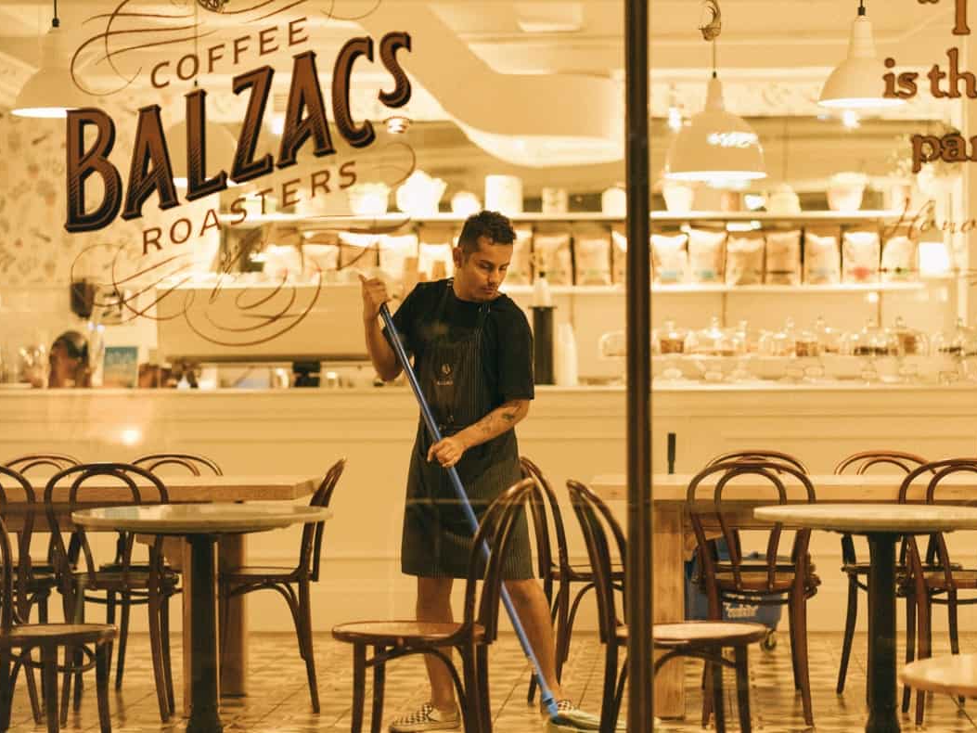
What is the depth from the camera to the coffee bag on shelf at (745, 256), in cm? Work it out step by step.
Edge pixels: (745, 233), (745, 285)
True size parallel to the image plane ~ 27.0 cm
Size in the image = 285 - 233 = 52 px
Focal length ~ 1740 px
Distance from the camera = focal length * true size / size in the image = 1740 * 27.0 / 52 = 903.5 cm
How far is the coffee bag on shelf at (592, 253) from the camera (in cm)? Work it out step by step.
Edge pixels: (593, 228), (593, 286)
True size parallel to the image plane ~ 24.1 cm
Size in the image = 286 - 228 = 58 px
Distance from the camera = focal length * true size / size in the image = 1740 * 24.1 / 58 = 723.0 cm
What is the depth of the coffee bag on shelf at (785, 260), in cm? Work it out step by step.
Edge pixels: (783, 231), (783, 284)
True size parallel to the image plane ~ 28.2 cm
Size in the image = 284 - 231 = 53 px
Distance from the camera = focal length * true size / size in the image = 1740 * 28.2 / 53 = 925.8 cm
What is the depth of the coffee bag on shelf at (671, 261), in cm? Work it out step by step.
Edge pixels: (669, 234), (669, 283)
True size parallel to the image plane ~ 24.2 cm
Size in the image = 283 - 234 = 49 px
Distance from the camera = focal length * true size / size in the image = 1740 * 24.2 / 49 = 859.3 cm
